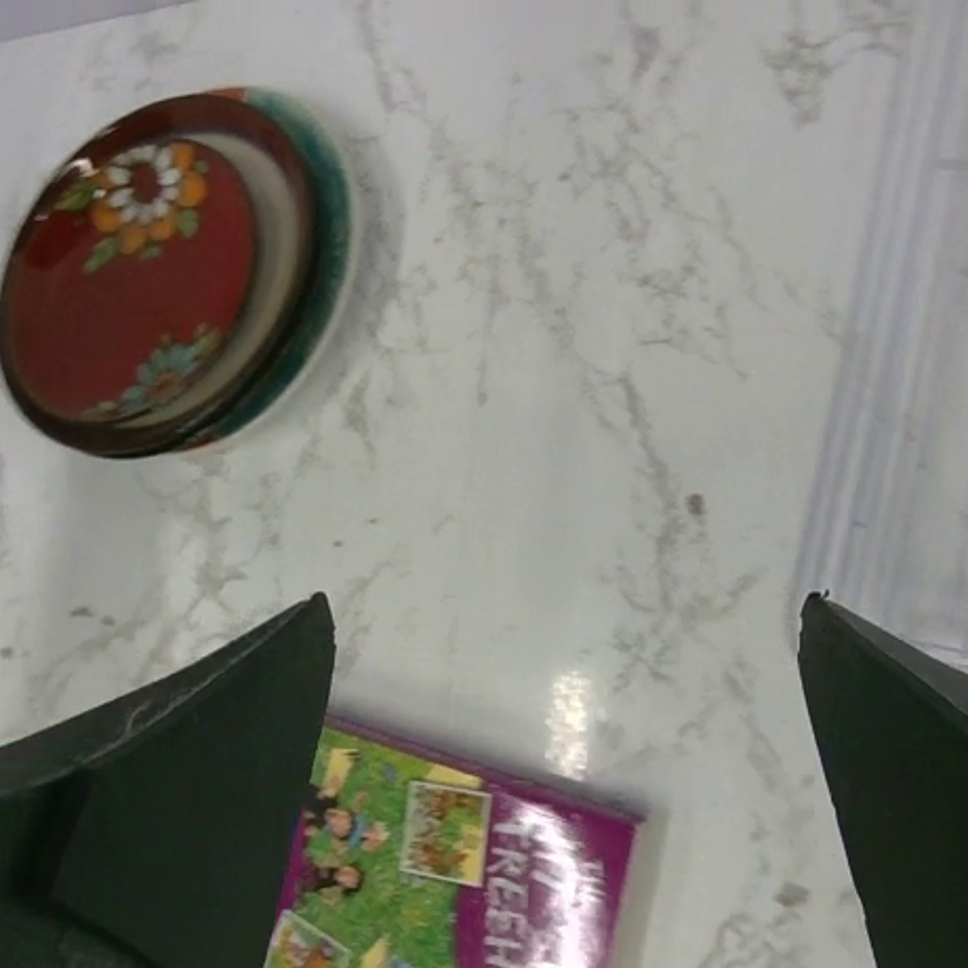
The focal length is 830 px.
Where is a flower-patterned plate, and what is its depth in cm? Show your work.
Position in the image: (146, 257)
Endpoints: (34, 421), (274, 126)
Span in the image = sqrt((274 - 34)^2 + (421 - 126)^2) = 380 px
Actual span: about 19.6 cm
Depth = focal length * actual span / span in the image = 830 * 19.6 / 380 = 42.8 cm
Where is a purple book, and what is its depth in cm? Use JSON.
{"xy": [449, 884], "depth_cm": 34.7}
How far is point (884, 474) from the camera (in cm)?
34.1
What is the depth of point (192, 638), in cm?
44.2
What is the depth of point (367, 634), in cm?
40.8
